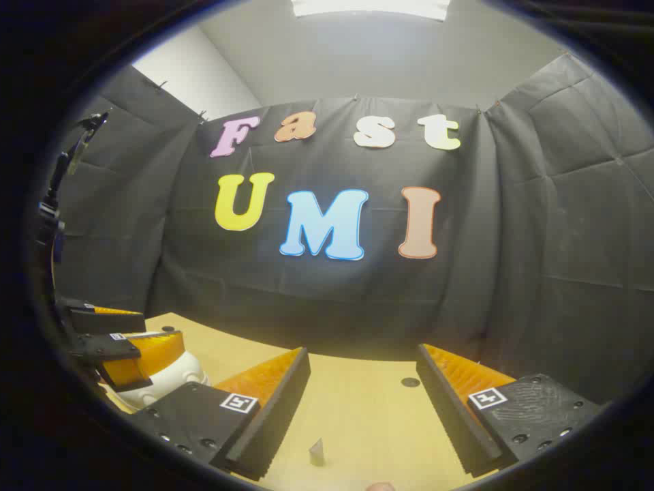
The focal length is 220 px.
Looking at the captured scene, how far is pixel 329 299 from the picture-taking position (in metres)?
0.795

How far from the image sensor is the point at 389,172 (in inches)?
31.38

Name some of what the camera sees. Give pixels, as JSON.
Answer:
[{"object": "suitcase", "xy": [178, 372]}]

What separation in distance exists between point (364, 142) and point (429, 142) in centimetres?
29.1

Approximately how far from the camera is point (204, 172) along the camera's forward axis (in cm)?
101.4

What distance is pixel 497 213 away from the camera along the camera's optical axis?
66.1 centimetres

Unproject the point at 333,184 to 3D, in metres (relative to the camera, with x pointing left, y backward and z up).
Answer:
(-0.020, -0.844, 0.278)

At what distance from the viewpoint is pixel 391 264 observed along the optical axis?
759mm

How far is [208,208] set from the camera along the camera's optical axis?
972 mm

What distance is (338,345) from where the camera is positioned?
76.7cm

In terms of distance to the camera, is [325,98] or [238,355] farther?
[325,98]

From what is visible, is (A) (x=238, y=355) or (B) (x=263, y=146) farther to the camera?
(B) (x=263, y=146)

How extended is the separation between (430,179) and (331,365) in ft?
2.799

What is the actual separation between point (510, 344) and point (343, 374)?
0.589 metres

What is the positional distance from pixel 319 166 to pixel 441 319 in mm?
854

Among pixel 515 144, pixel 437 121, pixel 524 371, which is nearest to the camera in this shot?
pixel 524 371

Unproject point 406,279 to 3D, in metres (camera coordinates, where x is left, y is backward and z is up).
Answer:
(-0.286, -0.741, -0.143)

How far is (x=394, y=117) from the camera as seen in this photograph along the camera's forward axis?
0.826m
